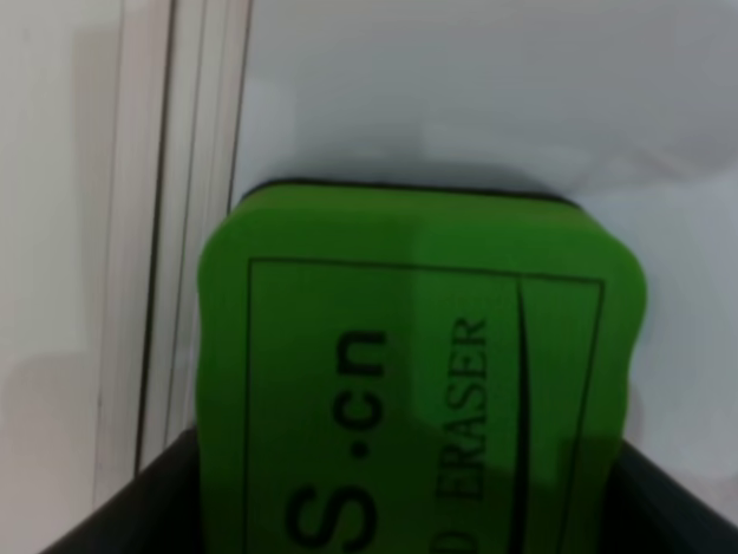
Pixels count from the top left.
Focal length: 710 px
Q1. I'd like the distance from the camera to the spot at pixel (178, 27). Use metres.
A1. 0.11 m

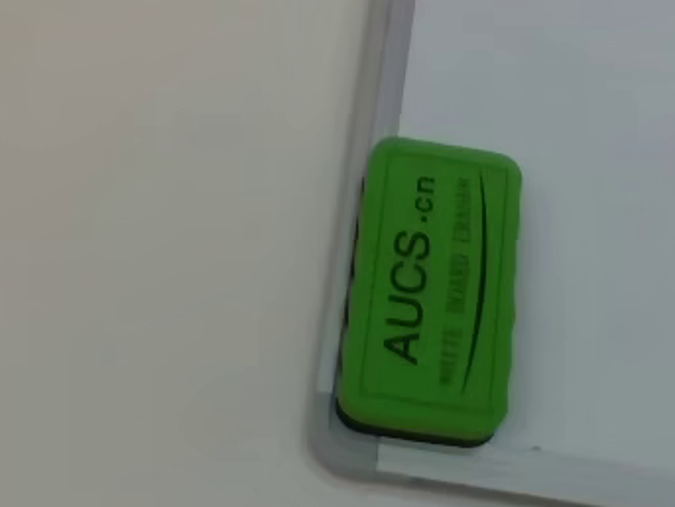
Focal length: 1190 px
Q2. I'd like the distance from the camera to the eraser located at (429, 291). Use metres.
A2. 0.40 m

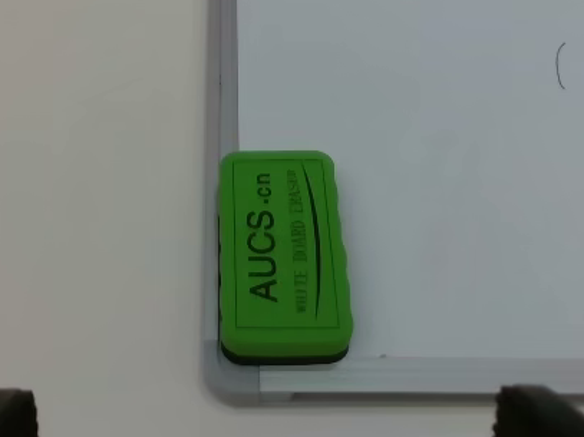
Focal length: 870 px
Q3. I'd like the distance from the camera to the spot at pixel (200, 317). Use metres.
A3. 0.38 m

